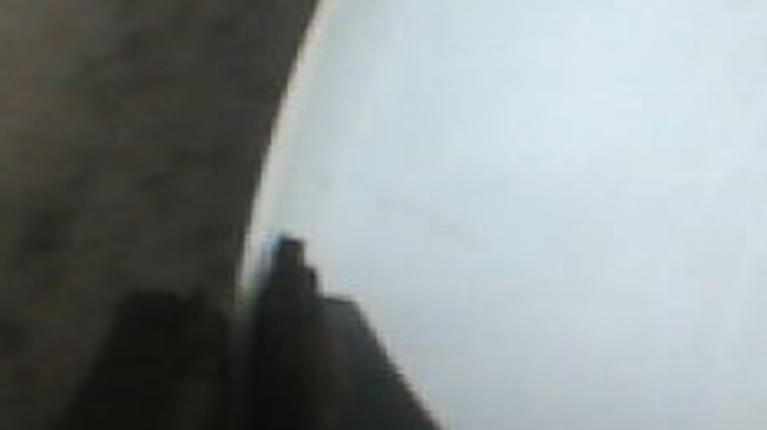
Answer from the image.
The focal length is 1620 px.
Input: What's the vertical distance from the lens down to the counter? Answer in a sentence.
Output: It's 0.165 meters up.
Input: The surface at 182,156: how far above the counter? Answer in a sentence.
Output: Its height is 0.000 meters.
